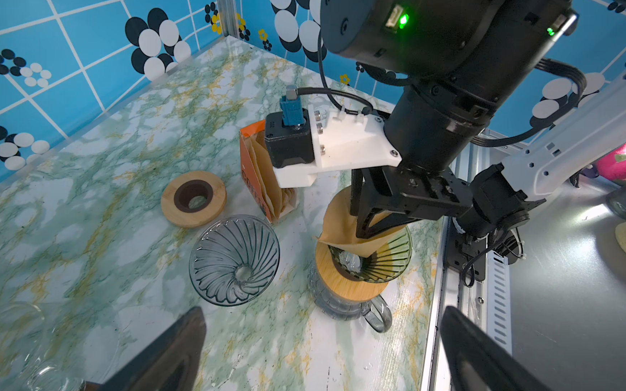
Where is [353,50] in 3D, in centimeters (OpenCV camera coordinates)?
(1.8, -5.9, 10.0)

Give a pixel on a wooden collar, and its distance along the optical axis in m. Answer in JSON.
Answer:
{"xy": [335, 283], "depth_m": 0.290}

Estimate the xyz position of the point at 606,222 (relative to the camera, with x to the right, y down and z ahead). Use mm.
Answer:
(651, 57, 515)

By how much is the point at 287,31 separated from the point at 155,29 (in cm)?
33.0

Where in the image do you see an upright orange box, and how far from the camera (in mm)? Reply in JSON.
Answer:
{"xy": [251, 174], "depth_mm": 403}

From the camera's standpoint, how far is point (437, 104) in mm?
143

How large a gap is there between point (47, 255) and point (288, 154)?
43.4 cm

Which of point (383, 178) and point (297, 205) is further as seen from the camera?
point (297, 205)

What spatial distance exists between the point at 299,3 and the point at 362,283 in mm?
659

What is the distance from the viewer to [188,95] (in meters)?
0.564

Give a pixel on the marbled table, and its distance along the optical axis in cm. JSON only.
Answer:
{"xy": [74, 222], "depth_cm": 39.9}

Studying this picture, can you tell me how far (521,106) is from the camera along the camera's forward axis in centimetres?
55.3

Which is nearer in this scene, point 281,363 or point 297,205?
point 281,363

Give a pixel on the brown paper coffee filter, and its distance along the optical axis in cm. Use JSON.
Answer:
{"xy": [342, 219], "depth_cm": 25.8}

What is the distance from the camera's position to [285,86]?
62.1cm

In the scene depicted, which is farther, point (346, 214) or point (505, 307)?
point (505, 307)

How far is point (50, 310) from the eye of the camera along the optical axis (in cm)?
34.3

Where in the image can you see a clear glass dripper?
(236, 257)

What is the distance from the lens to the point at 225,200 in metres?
0.424

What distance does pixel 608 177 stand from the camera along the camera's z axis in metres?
0.557

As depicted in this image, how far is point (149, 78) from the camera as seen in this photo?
592 millimetres

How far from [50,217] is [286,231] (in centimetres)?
37.0

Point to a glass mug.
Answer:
(329, 305)
